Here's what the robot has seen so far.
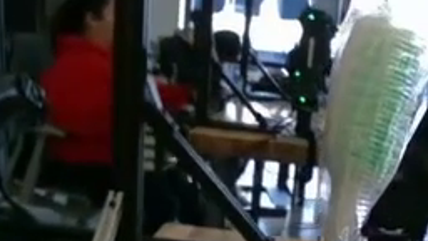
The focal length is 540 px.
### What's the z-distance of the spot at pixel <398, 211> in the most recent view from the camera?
The spot at pixel <398, 211> in the most recent view sits about 0.67 m away.

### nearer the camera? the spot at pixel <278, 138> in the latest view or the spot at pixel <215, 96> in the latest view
The spot at pixel <278, 138> in the latest view is in front.

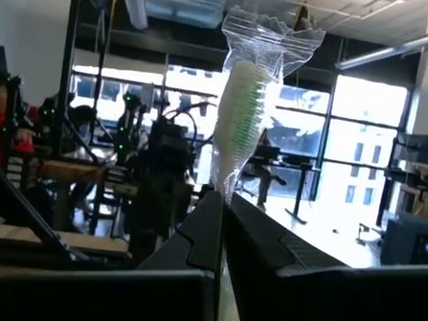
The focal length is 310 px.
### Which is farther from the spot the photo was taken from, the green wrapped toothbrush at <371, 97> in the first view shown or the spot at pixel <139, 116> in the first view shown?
The spot at pixel <139, 116> in the first view shown, I'd say.

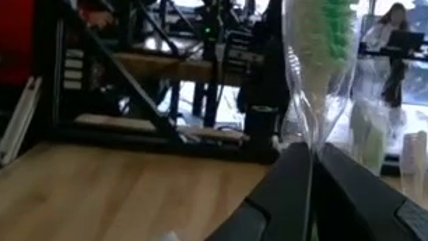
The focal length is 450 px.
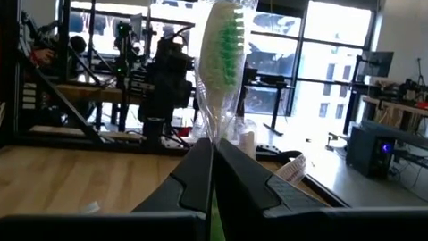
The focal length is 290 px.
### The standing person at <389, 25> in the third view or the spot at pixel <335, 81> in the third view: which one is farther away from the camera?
The standing person at <389, 25> in the third view, it's more distant.

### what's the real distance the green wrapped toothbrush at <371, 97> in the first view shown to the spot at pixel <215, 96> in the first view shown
I'd say 1.88 m.

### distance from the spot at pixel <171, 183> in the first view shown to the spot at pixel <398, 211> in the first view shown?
That's roughly 1.33 m.

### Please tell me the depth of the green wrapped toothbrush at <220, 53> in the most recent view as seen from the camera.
Looks like 0.11 m.

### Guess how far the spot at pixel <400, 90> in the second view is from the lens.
4.84 m, roughly.

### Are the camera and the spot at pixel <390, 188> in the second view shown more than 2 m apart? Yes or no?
yes

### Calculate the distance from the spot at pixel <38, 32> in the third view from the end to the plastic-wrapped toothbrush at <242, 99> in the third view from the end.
I'd say 3.94 m.

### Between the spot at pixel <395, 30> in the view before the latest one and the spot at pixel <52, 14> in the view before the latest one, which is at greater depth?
The spot at pixel <395, 30> in the view before the latest one is the more distant one.

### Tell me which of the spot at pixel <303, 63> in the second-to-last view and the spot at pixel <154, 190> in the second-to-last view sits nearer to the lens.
The spot at pixel <303, 63> in the second-to-last view sits closer.

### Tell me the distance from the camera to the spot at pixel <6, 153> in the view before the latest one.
I'd estimate 0.70 m.

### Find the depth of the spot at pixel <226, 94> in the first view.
Maybe 2.08 m.

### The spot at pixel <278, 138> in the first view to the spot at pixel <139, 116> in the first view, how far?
I'd say 1.06 m.

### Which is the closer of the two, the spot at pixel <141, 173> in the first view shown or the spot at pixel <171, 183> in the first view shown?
The spot at pixel <141, 173> in the first view shown is the nearer one.

